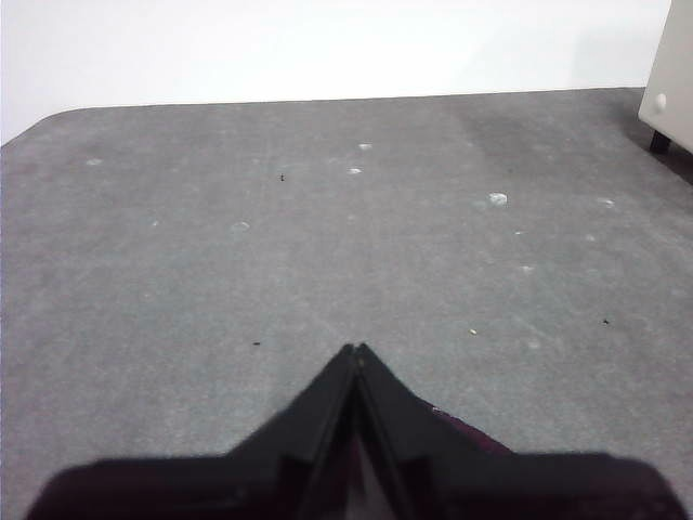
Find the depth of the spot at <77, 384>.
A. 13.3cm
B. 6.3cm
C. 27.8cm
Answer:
C
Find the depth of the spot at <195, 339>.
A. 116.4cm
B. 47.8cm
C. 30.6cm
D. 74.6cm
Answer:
C
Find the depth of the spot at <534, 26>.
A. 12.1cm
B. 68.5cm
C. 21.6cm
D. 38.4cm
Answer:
B
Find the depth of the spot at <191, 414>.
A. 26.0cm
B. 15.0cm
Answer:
A
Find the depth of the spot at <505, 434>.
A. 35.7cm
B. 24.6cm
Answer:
B
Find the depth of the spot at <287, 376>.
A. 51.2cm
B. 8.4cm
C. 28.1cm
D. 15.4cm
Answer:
C
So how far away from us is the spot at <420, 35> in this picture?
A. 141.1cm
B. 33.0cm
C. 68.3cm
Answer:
C
